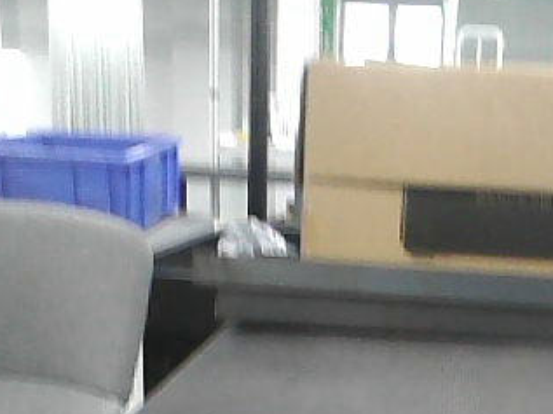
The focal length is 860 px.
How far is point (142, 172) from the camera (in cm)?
167.2
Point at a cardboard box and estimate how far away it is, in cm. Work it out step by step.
Position in the image: (545, 172)
Opposite edges: (514, 270), (521, 70)
Size in pixels = sqrt((521 - 514)^2 + (270 - 70)^2) = 200 px
True size ≈ 21.7 cm
Distance from the camera = focal length * true size / size in pixels = 860 * 21.7 / 200 = 93.3 cm
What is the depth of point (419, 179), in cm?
95.2
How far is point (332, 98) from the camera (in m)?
0.942
